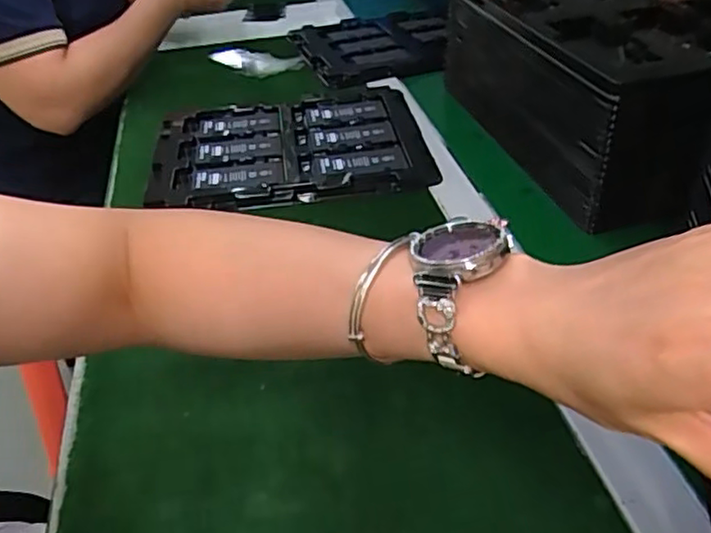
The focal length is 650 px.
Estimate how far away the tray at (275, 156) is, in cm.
68.2
